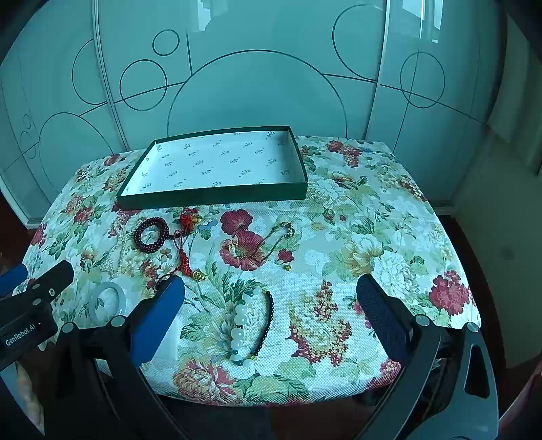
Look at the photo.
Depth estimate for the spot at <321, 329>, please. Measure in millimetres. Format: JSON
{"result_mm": 199}
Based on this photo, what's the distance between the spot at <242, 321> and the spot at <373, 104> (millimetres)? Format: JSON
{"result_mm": 571}
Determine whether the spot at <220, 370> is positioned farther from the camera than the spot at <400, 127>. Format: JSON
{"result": false}
